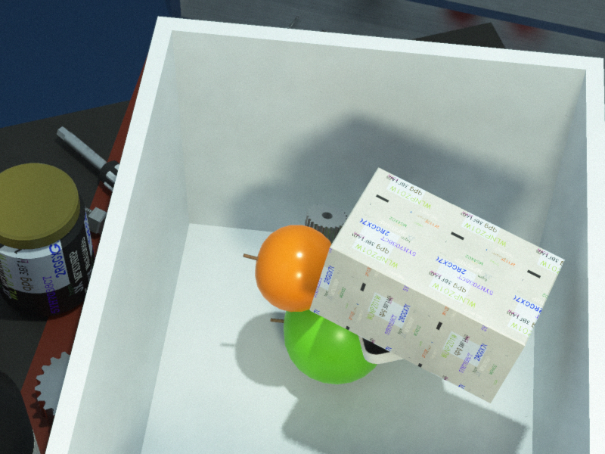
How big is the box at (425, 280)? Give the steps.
True span: about 12.8 cm
Edges: (337, 236), (530, 333)
Span in the image = sqrt((530 - 337)^2 + (333 - 236)^2) = 216 px
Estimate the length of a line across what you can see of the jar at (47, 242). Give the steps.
True span: about 11.7 cm
Edges: (47, 165), (47, 315)
Span in the image = 315 - 165 = 150 px
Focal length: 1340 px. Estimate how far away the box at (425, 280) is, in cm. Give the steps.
Depth = focal length * true span / span in the image = 1340 * 12.8 / 216 = 79.4 cm
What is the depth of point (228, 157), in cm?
100.4
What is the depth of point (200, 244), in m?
1.064
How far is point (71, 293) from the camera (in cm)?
100.8
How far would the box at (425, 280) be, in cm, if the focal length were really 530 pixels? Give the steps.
Depth = focal length * true span / span in the image = 530 * 12.8 / 216 = 31.4 cm
